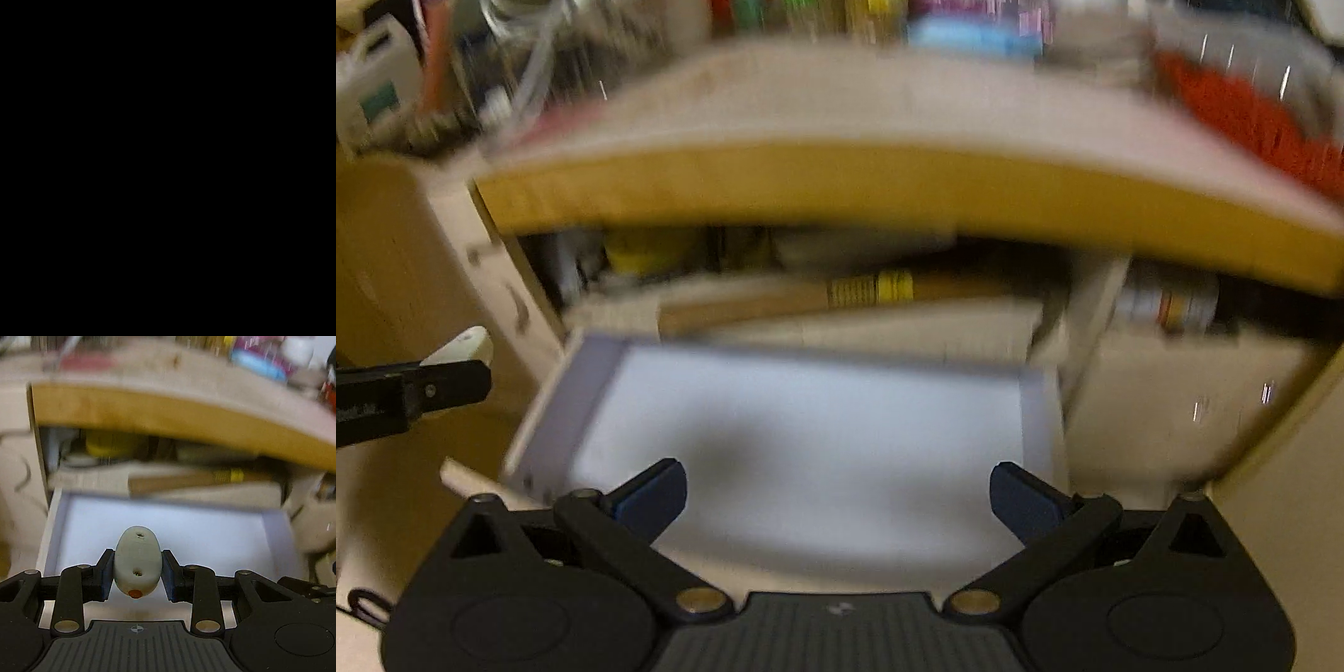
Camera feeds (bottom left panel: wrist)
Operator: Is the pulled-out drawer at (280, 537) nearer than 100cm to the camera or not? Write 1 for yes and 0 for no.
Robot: 1
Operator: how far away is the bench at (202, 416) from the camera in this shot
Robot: 24cm
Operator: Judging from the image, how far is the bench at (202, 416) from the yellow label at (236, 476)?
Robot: 18cm
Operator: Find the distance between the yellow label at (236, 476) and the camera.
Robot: 39cm
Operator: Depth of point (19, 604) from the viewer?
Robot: 6cm
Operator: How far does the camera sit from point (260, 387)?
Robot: 31cm
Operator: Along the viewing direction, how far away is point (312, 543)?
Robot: 50cm
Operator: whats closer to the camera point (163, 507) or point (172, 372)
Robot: point (172, 372)
